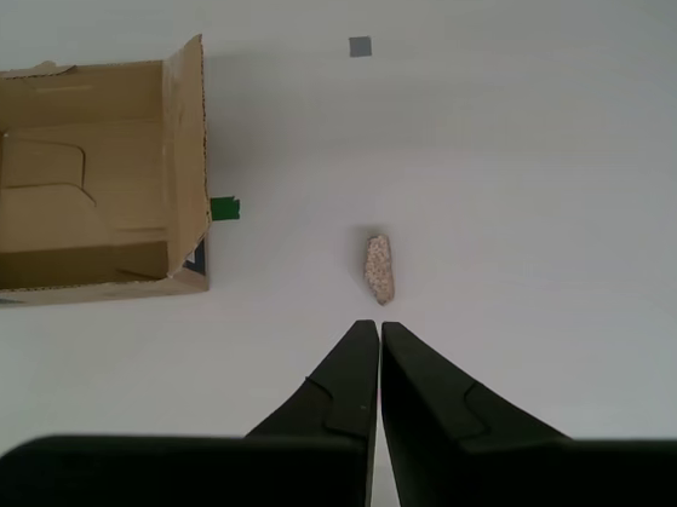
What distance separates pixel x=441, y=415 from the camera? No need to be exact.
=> Maybe 6 centimeters.
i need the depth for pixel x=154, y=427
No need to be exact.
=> Somewhere near 46 centimeters.
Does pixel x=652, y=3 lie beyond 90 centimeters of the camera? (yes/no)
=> no
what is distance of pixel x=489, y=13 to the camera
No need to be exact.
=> Maybe 55 centimeters.
